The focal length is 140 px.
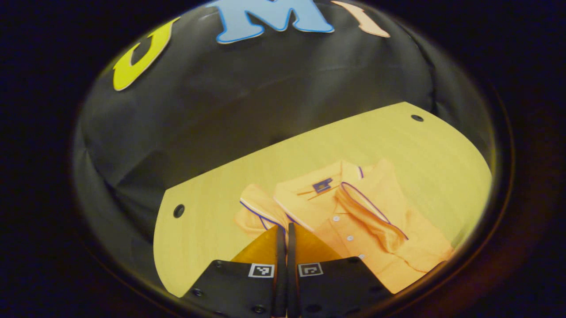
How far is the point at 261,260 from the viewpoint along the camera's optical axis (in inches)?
2.77

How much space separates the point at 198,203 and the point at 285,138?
32.0cm

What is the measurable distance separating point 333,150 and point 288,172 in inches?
4.90

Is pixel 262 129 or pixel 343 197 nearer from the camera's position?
pixel 343 197

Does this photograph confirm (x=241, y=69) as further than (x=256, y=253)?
Yes

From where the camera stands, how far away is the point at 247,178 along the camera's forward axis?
12.79 inches

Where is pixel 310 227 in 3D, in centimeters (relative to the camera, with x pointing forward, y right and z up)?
(18.5, 4.0, -11.4)

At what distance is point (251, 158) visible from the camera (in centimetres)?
38.6

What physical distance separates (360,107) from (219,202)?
1.807 ft

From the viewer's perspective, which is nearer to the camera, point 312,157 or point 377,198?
point 377,198

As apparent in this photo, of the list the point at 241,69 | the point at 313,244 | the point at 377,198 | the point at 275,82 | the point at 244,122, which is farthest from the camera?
the point at 244,122

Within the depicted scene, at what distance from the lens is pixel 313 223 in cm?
18.8

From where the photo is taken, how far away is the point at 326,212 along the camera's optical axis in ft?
0.648

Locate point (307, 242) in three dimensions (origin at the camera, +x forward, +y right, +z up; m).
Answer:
(0.097, 0.020, -0.078)

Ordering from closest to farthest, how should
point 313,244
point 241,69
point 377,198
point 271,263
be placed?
point 271,263
point 313,244
point 377,198
point 241,69

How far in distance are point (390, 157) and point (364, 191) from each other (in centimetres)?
14.3

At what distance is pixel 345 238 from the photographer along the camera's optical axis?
151mm

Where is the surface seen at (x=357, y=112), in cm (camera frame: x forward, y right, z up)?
(42.6, 26.5, 19.6)

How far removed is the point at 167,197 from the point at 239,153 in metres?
0.322

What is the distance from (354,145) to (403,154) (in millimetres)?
133

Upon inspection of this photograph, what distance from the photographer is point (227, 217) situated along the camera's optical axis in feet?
0.806

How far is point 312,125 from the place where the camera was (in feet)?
1.359

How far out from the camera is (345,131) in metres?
0.371
